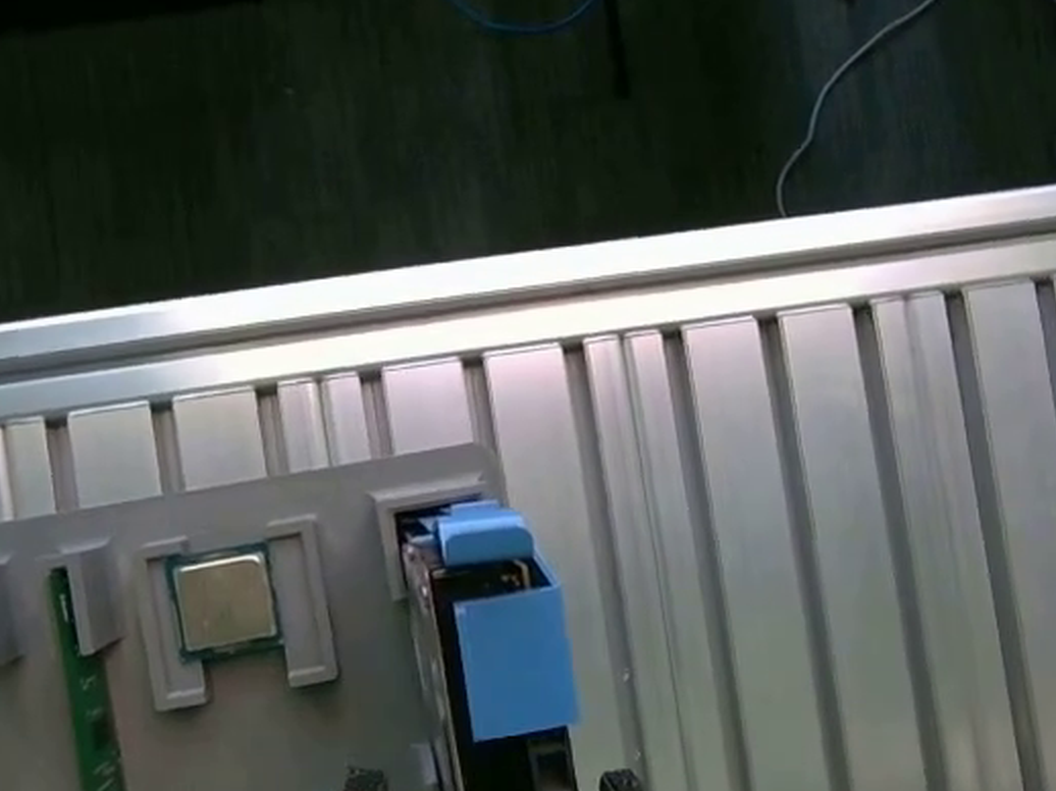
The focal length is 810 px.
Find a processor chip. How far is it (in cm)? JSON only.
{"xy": [223, 596], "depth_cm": 28.2}
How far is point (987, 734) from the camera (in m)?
0.319
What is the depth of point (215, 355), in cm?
30.4
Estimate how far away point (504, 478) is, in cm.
31.0
